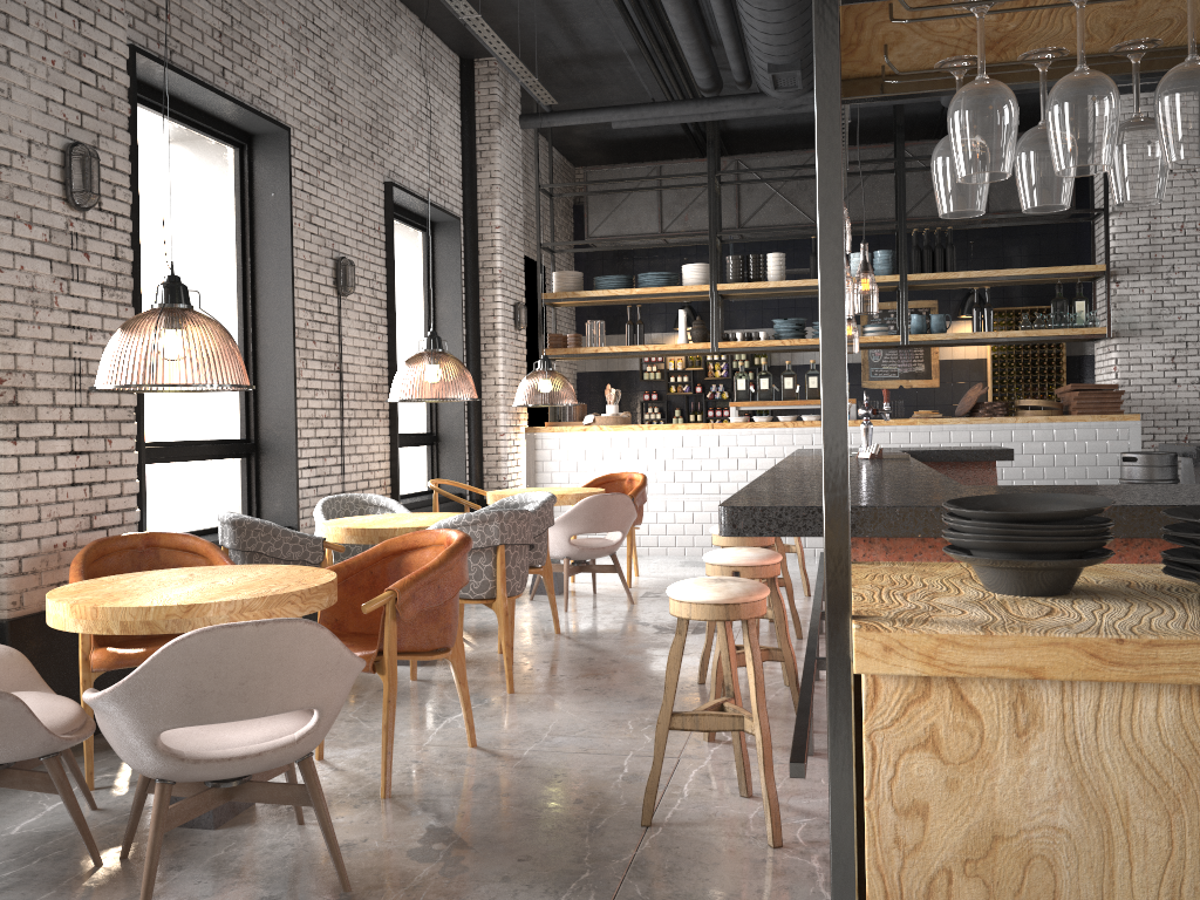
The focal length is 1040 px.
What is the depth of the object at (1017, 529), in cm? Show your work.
Edge pixels: (944, 523), (1113, 526)
Actual span ≈ 27.3 cm
Apparent span = √((1113 − 944)² + (526 − 523)²) = 169 px
Distance = focal length × actual span / apparent span = 1040 × 27.3 / 169 = 168.0 cm
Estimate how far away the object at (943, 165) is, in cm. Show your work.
Edge pixels: (949, 56), (964, 218)
Actual span ≈ 28.7 cm
Apparent span = √((964 − 949)² + (218 − 56)²) = 163 px
Distance = focal length × actual span / apparent span = 1040 × 28.7 / 163 = 183.1 cm
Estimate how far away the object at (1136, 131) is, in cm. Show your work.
Edge pixels: (1139, 39), (1139, 205)
Actual span ≈ 28.2 cm
Apparent span = 205 − 39 = 166 px
Distance = focal length × actual span / apparent span = 1040 × 28.2 / 166 = 176.7 cm
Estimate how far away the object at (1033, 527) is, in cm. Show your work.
Edge pixels: (946, 524), (1113, 526)
Actual span ≈ 26.9 cm
Apparent span = √((1113 − 946)² + (526 − 524)²) = 167 px
Distance = focal length × actual span / apparent span = 1040 × 26.9 / 167 = 167.5 cm
